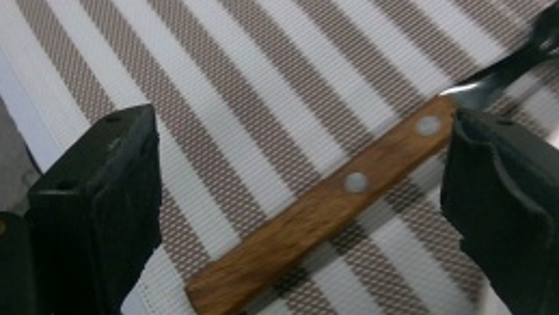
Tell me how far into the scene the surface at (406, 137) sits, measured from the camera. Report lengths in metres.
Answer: 0.157 metres.
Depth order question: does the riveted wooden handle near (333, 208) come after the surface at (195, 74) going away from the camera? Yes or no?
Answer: No.
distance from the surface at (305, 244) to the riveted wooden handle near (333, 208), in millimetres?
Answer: 15 millimetres.
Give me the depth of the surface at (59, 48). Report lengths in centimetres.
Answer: 18.9 centimetres.
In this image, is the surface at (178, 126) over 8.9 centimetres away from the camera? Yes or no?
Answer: Yes.
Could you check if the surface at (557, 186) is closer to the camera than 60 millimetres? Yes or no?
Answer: No.
